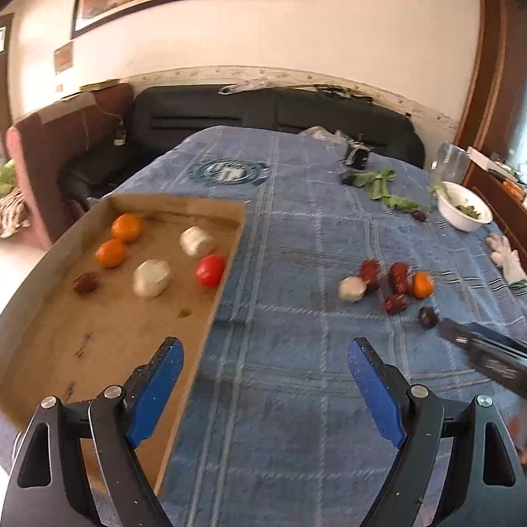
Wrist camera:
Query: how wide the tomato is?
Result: 2.6 cm
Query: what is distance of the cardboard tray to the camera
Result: 16.2 cm
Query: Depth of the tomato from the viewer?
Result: 22.5 cm
